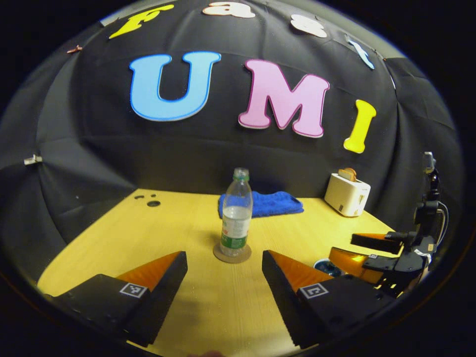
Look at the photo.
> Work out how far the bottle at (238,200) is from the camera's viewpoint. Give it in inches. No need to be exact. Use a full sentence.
The bottle at (238,200) has a depth from the camera of 5 inches.
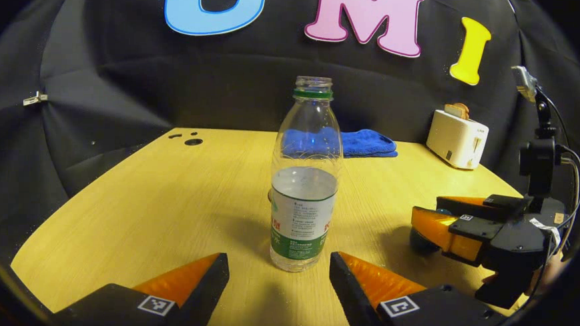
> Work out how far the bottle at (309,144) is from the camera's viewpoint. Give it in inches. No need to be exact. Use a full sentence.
The bottle at (309,144) has a depth from the camera of 6 inches.
